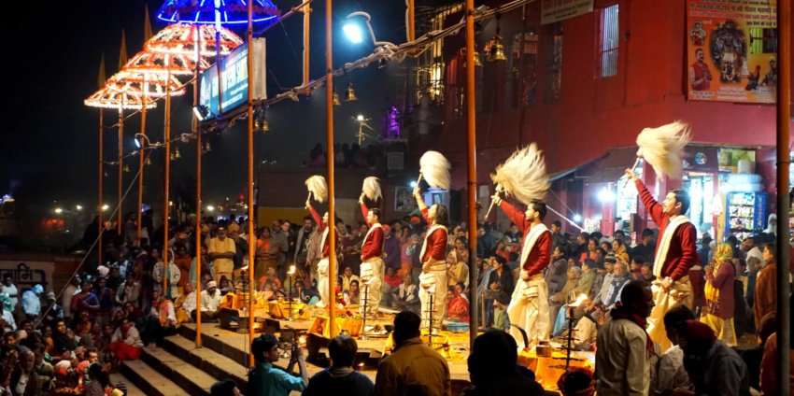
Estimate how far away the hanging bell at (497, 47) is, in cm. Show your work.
Edges: (497, 35), (497, 61)
Actual size ≈ 28.2 cm
Size in pixels = 61 - 35 = 26 px
Focal length ≈ 900 px
Distance from the camera = focal length · actual size / size in pixels = 900 · 28.2 / 26 = 976.2 cm
